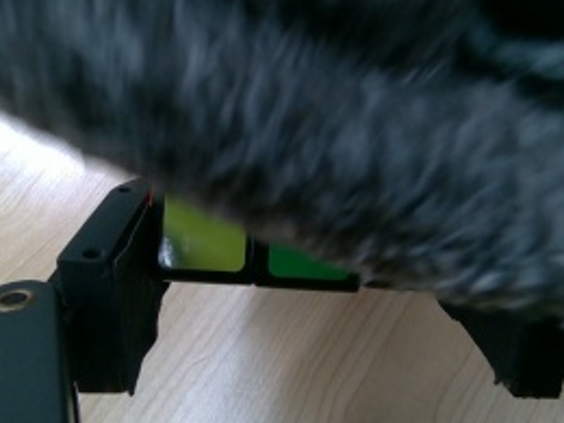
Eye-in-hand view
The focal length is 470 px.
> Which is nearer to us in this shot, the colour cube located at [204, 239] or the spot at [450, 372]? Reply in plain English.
Of the spot at [450, 372] and the colour cube located at [204, 239], the one nearer the lens is the colour cube located at [204, 239].
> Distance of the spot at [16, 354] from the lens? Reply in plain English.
The spot at [16, 354] is at a depth of 5.8 centimetres.
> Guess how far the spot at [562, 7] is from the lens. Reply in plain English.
The spot at [562, 7] lies at roughly 5.0 centimetres from the camera.
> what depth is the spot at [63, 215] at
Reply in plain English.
Measured from the camera, the spot at [63, 215] is 20.1 centimetres away.
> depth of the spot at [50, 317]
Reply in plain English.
From where the picture was taken, the spot at [50, 317] is about 6.4 centimetres away.
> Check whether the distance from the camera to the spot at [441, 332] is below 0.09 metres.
no
